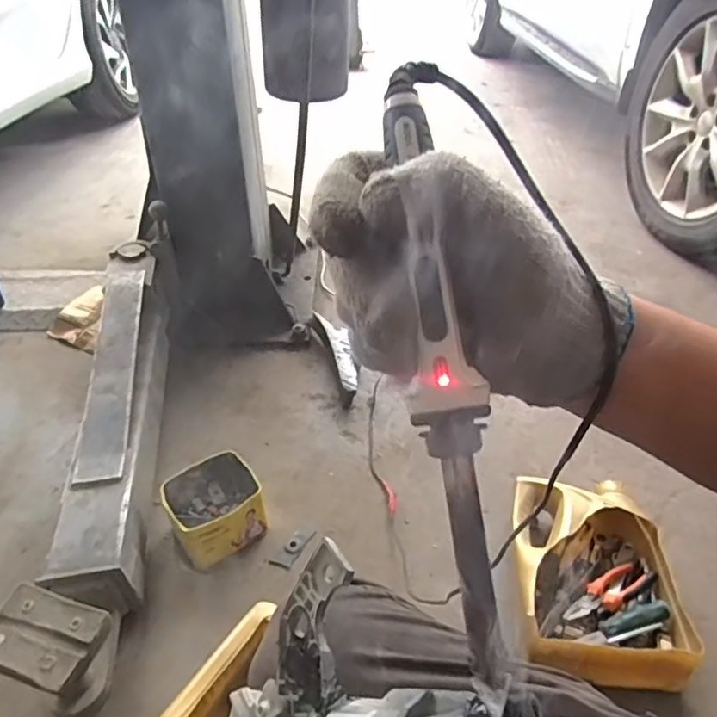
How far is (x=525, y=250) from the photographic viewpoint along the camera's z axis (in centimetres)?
20.5

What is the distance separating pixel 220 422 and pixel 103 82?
6.554 feet

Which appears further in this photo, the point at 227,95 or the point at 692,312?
the point at 692,312

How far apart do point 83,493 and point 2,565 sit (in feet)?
0.663

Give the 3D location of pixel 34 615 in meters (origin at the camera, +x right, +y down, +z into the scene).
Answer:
(-0.352, 0.280, 0.649)

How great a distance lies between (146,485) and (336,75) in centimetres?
85.8

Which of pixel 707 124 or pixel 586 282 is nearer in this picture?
pixel 586 282

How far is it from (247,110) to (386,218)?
3.841ft

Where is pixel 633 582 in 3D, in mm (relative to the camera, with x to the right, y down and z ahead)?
(390, 316, 829)

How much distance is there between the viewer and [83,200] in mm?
2045

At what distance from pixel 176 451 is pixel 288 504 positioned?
25.1 cm

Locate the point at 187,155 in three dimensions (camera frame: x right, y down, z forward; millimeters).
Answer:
(-361, -428, 1251)

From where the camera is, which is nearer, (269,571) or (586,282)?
(586,282)

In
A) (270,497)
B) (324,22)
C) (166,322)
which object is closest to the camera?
(270,497)

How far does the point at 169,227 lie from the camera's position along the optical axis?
127.9cm

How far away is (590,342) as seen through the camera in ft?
0.781

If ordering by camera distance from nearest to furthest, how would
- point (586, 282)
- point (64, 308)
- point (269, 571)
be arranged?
point (586, 282) < point (269, 571) < point (64, 308)

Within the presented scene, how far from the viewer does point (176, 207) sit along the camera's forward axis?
1275 millimetres

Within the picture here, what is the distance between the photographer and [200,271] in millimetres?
1319

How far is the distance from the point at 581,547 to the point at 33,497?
0.910 meters

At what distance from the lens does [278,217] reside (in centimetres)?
154.2

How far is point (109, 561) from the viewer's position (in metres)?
0.766

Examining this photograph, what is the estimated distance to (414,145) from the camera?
217mm
